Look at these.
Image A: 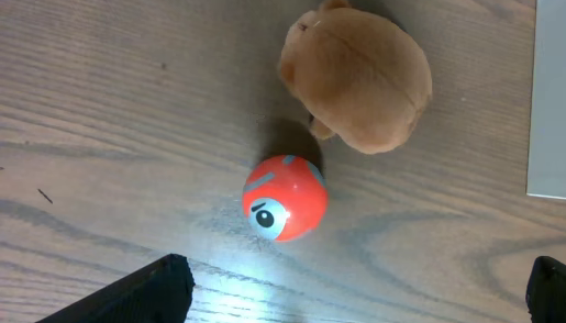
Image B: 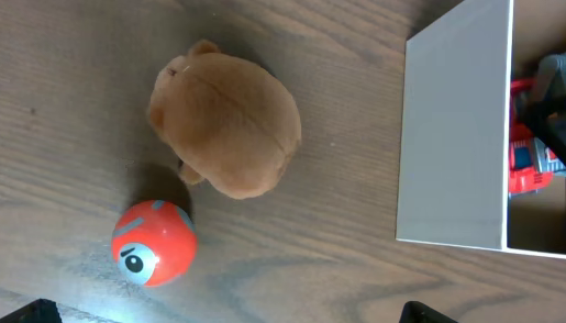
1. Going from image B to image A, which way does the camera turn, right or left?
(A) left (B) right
A
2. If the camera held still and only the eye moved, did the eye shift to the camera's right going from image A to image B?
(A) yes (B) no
B
